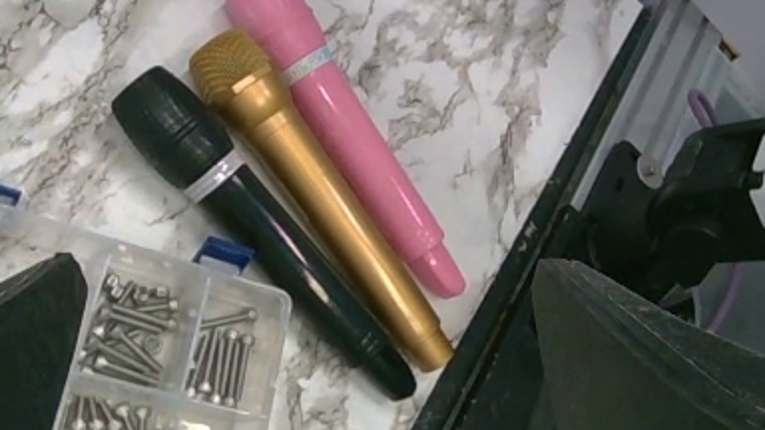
How far from the tips of my gripper is the black microphone near (170, 124)? -> Roughly 27.7 cm.
How far off is the gold microphone near (236, 78) from whoever took this picture? -> 43.4 cm or so.
Figure out whether the pink microphone near (263, 2) lies left or right of the hand. -> Confirmed: left.
